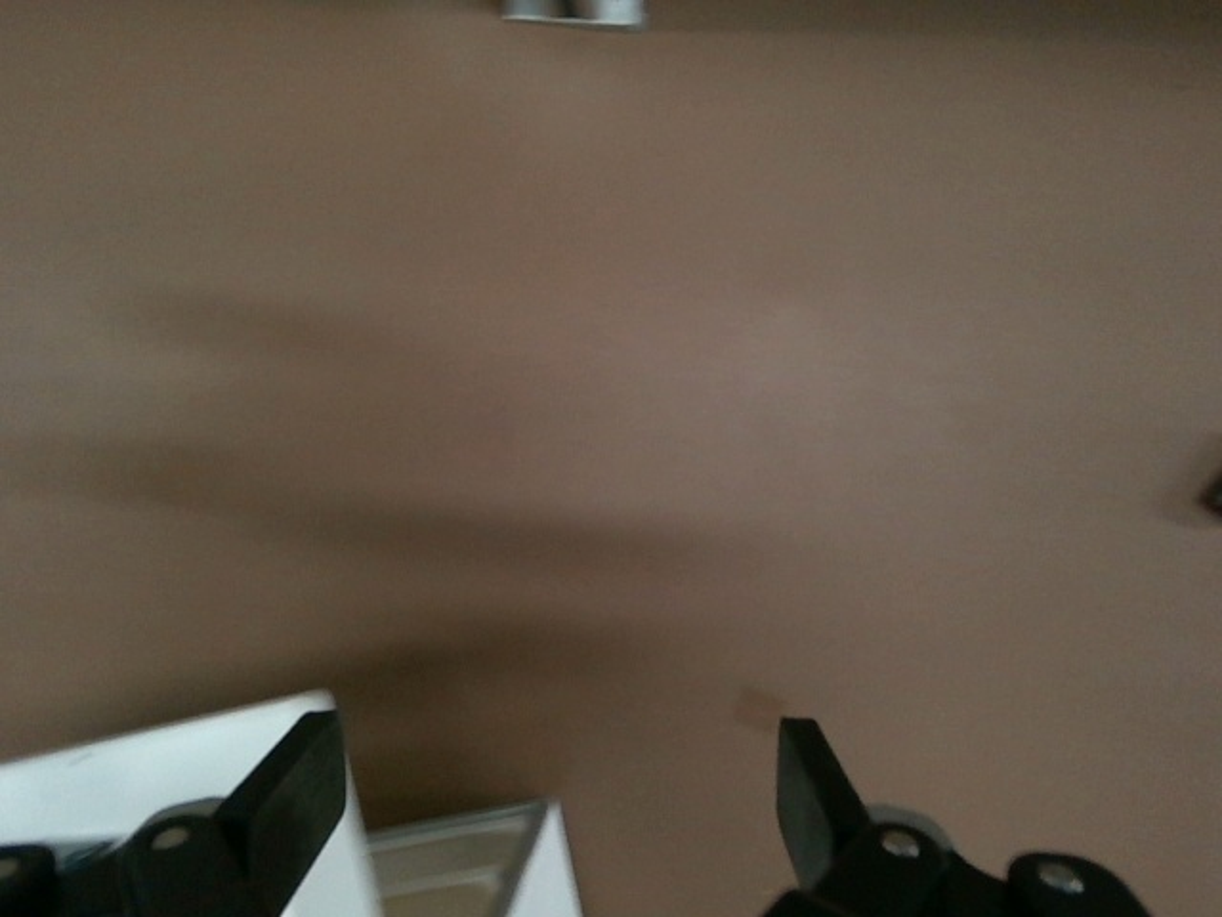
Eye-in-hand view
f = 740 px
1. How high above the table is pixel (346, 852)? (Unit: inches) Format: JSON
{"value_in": 7.9}
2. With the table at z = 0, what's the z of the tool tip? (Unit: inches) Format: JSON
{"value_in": 11.8}
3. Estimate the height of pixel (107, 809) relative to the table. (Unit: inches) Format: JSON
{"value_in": 8.1}
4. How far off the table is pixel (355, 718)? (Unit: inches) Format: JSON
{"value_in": 0.0}
